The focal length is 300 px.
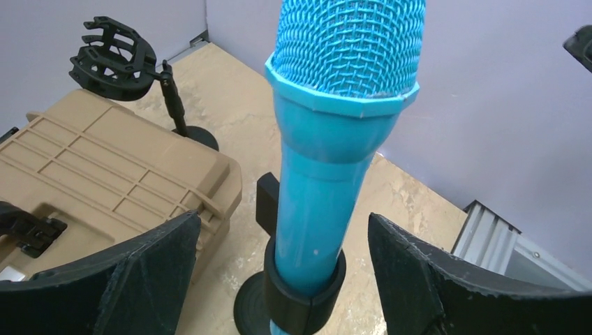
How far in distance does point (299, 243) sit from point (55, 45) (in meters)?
0.62

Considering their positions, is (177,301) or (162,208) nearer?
(177,301)

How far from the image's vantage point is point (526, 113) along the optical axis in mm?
441

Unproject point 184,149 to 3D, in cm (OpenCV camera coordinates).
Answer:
(-12.4, -2.3, 32.0)

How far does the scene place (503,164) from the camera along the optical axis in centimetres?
51.4

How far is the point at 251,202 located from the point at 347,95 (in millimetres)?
475

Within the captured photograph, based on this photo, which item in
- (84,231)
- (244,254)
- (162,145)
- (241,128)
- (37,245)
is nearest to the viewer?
(37,245)

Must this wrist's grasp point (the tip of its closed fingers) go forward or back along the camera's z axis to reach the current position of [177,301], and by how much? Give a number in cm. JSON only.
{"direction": "back", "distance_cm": 2.9}

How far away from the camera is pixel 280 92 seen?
3.49 inches

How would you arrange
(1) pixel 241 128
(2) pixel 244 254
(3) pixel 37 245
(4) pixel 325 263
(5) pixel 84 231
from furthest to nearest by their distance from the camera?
(1) pixel 241 128 → (2) pixel 244 254 → (5) pixel 84 231 → (3) pixel 37 245 → (4) pixel 325 263

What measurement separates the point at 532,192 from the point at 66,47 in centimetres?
85.4

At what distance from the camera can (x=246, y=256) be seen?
49.0cm

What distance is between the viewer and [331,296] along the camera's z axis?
15.0cm

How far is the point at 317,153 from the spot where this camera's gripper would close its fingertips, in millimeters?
61

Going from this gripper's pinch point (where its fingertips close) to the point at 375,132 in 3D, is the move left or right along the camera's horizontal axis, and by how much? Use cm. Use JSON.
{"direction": "right", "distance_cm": 3.1}

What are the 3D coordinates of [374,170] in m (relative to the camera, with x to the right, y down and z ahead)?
(0.152, 0.001, 0.617)

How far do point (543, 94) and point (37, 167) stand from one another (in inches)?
24.13

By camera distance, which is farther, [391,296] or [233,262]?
[233,262]

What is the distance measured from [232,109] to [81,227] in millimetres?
413

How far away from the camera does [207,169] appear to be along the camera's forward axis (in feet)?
1.02

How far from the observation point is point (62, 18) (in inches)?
19.36

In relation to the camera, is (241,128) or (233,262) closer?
(233,262)

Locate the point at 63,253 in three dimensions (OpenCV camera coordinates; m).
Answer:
(-0.216, 0.076, 0.269)

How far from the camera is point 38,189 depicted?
0.28 metres

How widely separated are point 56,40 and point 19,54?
0.192ft

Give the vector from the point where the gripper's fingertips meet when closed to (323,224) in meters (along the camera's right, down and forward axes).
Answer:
(0.017, -0.003, -0.029)

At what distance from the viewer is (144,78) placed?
38.6 centimetres
